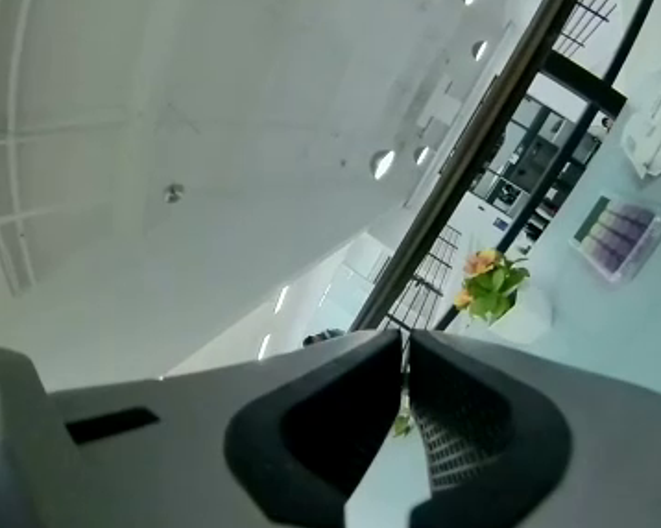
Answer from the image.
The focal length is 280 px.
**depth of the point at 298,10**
2.34 meters

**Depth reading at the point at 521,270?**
0.30 meters

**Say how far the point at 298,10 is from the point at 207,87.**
1.31 meters

